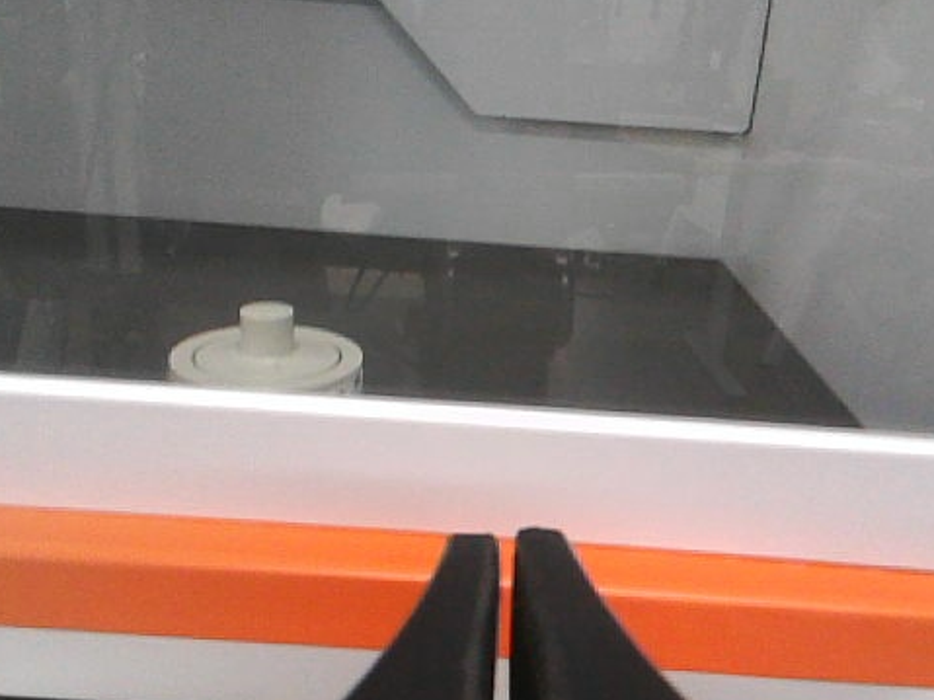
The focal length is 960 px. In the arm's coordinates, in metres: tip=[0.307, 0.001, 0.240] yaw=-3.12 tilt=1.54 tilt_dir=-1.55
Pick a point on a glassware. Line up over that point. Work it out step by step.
Glassware: at (264, 350)
Going straight down, the gripper lands: below the image
Error right in the image ≈ -0.095 m
Error up in the image ≈ 0.268 m
Image right, in the arm's axes = (cos(yaw), sin(yaw)) = (cos(-3.12), sin(-3.12)) = (-1.000, -0.022)
Image up, in the arm's axes = (-sin(yaw), cos(yaw)) = (0.022, -1.000)
Move = error right × image right + error up × image up = -0.095 × (-1.000, -0.022) + 0.268 × (0.022, -1.000) = (0.101, -0.266) m
Target = tip + move = (0.307, 0.001) + (0.101, -0.266) = (0.408, -0.265) m
Length of the move = √(0.101² + (-0.266)²) = 0.285 m
Lined up to begin with (within 0.02 m)? 0.285 ≥ 0.02, so no
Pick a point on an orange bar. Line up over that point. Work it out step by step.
Orange bar: at (172, 574)
Going straight down, the gripper lands: below the image
Error right in the image ≈ -0.083 m
Error up in the image ≈ 0.112 m
Image right, in the arm's axes = (cos(yaw), sin(yaw)) = (cos(-3.12), sin(-3.12)) = (-1.000, -0.022)
Image up, in the arm's axes = (-sin(yaw), cos(yaw)) = (0.022, -1.000)
Move = error right × image right + error up × image up = -0.083 × (-1.000, -0.022) + 0.112 × (0.022, -1.000) = (0.085, -0.110) m
Target = tip + move = (0.307, 0.001) + (0.085, -0.110) = (0.392, -0.109) m
Length of the move = √(0.085² + (-0.110)²) = 0.139 m
Lined up to begin with (within 0.02 m)? 0.139 ≥ 0.02, so no
